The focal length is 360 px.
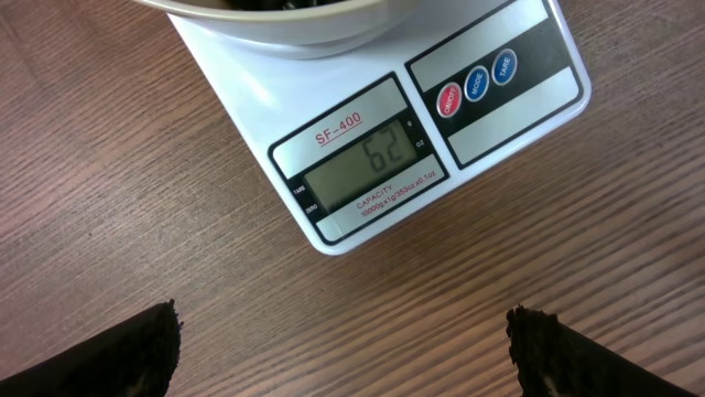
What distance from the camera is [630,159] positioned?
18.3 centimetres

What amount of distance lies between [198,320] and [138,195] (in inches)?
2.89

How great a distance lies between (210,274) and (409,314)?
108 millimetres

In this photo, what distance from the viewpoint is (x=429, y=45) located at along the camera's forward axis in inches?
6.17

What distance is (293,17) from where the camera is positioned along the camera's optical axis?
0.253 ft

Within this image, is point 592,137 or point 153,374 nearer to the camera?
point 153,374

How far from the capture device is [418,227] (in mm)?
187

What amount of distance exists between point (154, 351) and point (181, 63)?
14.6 centimetres

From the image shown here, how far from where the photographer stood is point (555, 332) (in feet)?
0.267

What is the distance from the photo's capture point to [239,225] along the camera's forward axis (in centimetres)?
18.7

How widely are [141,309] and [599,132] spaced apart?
258mm

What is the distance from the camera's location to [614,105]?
180 millimetres

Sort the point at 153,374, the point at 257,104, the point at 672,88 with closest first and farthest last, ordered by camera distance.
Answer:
1. the point at 153,374
2. the point at 257,104
3. the point at 672,88

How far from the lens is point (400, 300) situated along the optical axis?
191mm

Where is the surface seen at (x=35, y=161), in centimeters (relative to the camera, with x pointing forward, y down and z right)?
(18.4, -2.0, -16.6)

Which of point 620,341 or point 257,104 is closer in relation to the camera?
point 257,104

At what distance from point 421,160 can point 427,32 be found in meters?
0.056

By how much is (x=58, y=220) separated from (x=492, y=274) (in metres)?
0.231

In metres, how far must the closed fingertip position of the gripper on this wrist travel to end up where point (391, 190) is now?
0.084

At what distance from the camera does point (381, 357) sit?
19.4 cm

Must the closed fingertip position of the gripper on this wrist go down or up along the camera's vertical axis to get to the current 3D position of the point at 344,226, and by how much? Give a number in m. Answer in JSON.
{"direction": "up", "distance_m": 0.021}

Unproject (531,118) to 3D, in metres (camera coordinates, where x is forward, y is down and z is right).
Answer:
(0.165, -0.038, 0.082)

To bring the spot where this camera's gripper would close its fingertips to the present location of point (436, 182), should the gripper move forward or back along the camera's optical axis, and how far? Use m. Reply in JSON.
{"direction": "forward", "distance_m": 0.073}

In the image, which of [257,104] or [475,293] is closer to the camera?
[257,104]

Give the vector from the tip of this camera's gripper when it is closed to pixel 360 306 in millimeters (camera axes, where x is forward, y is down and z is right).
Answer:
(96, 23, 5)

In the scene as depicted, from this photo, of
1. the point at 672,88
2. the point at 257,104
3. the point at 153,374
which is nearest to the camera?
the point at 153,374

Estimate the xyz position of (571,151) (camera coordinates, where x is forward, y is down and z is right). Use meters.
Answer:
(0.183, -0.025, 0.112)
